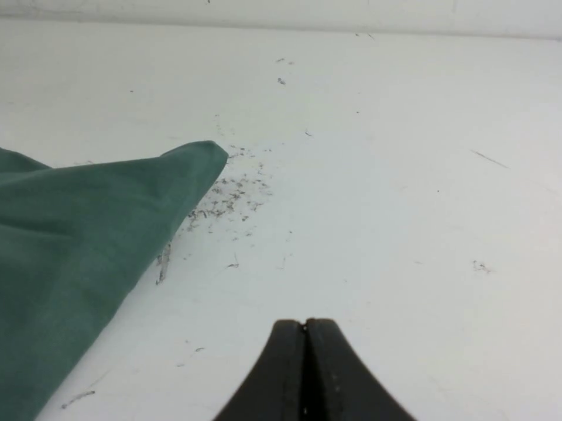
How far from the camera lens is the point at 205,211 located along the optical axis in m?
0.406

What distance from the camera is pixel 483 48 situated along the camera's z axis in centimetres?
71.2

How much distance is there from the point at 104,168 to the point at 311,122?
0.802ft

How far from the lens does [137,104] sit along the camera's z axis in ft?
1.841

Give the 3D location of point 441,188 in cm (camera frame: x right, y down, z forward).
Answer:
(13.0, -1.8, 43.1)

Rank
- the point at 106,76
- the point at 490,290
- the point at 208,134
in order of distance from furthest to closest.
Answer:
the point at 106,76 > the point at 208,134 > the point at 490,290

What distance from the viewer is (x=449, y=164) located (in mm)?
463

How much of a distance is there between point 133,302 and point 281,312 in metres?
0.092

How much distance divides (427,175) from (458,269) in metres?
0.119

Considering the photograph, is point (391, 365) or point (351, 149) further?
point (351, 149)

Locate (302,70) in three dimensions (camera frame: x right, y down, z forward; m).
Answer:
(0.026, -0.171, 0.650)

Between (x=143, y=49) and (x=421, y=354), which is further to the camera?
(x=143, y=49)

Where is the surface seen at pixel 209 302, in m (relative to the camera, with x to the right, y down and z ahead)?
(-0.044, 0.057, 0.327)

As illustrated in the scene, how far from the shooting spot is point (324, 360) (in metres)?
0.094

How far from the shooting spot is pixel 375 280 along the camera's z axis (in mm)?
342

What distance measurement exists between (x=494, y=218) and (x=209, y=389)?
0.247 m

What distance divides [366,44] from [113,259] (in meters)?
0.539

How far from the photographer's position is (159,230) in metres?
0.325

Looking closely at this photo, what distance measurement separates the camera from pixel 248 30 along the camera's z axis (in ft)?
2.563

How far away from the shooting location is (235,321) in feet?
1.029

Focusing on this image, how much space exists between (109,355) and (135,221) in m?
0.077

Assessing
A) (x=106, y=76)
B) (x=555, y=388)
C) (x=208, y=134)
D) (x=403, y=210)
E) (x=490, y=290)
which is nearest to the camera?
(x=555, y=388)

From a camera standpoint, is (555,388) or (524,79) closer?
(555,388)
